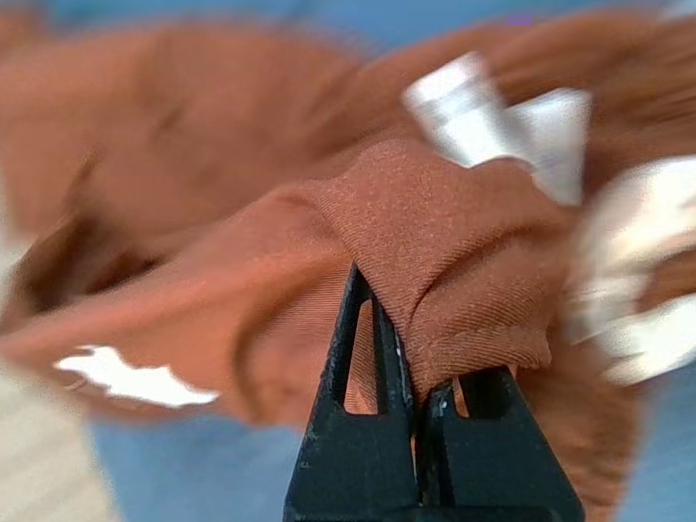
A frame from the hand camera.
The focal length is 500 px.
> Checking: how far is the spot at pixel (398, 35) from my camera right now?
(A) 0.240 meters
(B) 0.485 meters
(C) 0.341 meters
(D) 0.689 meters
(A)
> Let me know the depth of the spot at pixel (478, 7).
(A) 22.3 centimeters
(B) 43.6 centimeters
(A)
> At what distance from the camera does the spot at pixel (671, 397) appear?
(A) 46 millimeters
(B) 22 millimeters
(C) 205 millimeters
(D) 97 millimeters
(C)
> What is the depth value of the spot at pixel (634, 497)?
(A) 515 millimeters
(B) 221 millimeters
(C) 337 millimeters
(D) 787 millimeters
(B)
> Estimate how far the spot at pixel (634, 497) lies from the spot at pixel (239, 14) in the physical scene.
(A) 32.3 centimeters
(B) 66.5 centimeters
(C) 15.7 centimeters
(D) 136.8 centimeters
(A)
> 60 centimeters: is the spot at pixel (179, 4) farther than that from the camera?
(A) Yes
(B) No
(B)
